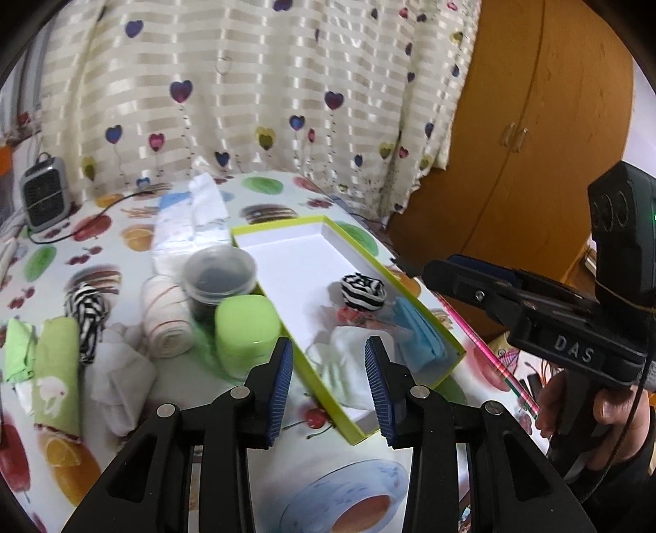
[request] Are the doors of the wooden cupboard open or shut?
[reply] Shut
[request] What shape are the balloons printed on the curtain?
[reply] Heart-shaped
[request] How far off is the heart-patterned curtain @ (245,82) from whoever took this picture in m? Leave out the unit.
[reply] 0.475
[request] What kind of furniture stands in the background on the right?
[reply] A wooden cupboard
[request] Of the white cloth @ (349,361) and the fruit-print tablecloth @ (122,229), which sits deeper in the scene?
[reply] fruit-print tablecloth
